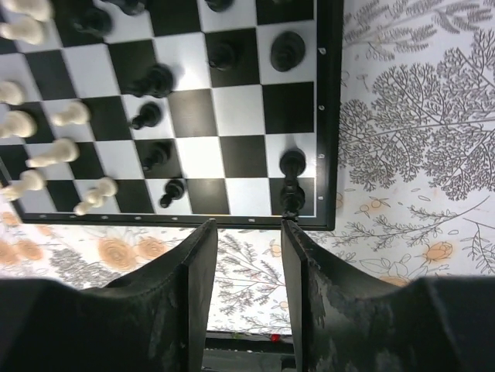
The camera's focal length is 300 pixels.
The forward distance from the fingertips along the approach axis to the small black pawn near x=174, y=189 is 0.063 meters.
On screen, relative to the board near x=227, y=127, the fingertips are lower.
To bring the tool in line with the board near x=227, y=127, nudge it left.
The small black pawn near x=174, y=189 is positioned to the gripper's left.
